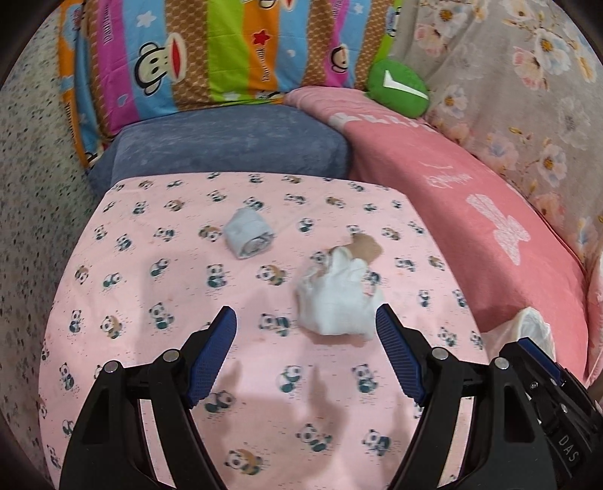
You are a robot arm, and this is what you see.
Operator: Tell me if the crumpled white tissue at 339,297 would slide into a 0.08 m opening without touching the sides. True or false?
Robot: False.
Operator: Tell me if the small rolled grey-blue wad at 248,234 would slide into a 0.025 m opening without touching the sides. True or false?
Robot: False.
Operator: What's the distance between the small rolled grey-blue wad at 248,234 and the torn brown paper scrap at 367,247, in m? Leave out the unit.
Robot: 0.161
